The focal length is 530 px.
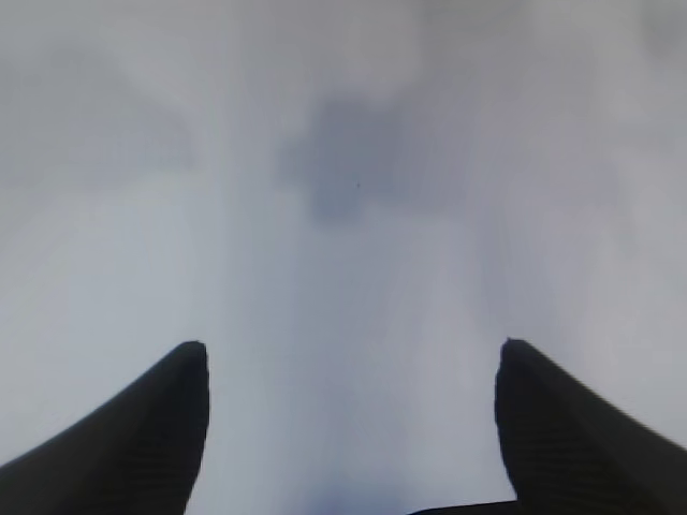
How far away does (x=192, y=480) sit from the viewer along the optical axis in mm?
109

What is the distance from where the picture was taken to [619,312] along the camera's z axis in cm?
31.5

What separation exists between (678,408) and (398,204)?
22.5 centimetres

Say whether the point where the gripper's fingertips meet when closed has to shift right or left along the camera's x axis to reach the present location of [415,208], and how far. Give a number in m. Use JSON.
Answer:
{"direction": "right", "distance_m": 0.036}

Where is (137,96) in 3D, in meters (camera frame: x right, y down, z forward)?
(-0.093, -0.065, 0.241)

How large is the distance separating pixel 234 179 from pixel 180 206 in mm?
28

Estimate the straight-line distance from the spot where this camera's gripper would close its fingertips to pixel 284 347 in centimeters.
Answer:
15.1

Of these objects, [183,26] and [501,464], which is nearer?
[183,26]

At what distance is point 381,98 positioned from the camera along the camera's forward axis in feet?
0.885

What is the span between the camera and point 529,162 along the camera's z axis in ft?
0.961

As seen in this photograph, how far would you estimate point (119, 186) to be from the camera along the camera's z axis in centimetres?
24.2

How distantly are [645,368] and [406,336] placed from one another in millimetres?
157

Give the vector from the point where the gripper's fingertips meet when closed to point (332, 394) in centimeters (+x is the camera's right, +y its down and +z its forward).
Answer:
(-0.8, 4.8, 15.4)

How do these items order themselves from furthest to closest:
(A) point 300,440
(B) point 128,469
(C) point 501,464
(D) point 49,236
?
(C) point 501,464 > (A) point 300,440 > (D) point 49,236 > (B) point 128,469

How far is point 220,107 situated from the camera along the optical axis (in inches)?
9.87

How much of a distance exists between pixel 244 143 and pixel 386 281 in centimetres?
10.1

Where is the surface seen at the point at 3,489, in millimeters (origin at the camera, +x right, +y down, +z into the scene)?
(-42, 31, 65)

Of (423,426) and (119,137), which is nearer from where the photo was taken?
(119,137)

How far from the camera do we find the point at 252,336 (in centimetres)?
26.2

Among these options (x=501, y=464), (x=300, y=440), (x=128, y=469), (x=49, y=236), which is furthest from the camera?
(x=501, y=464)

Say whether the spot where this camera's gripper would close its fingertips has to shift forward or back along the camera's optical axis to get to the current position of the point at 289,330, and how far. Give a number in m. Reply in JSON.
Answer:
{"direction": "forward", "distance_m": 0.146}

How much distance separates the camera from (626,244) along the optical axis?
0.313 metres

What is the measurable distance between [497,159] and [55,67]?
8.62 inches

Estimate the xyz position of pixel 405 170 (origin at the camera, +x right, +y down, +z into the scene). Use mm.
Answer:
(32, -37, 276)

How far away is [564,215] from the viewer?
30.1 cm
